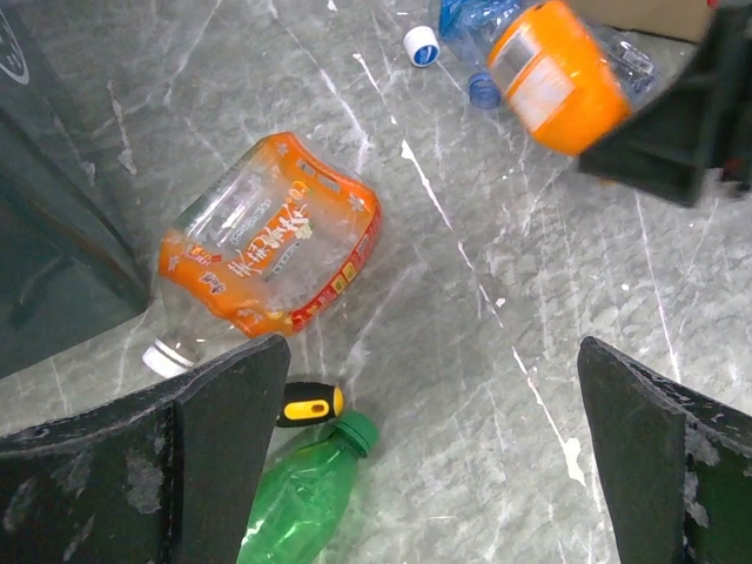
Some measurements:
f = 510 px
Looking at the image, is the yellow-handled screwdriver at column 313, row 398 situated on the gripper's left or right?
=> left
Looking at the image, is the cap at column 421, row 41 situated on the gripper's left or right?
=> left
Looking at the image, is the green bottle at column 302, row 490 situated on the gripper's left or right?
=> left
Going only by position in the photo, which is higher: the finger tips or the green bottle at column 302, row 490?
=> the finger tips
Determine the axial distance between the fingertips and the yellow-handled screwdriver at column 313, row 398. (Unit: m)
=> roughly 0.076 meters
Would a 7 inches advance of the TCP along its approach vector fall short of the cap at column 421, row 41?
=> yep
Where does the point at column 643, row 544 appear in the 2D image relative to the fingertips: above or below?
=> below
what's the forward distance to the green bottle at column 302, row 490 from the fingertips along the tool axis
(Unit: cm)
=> roughly 1.6 centimeters
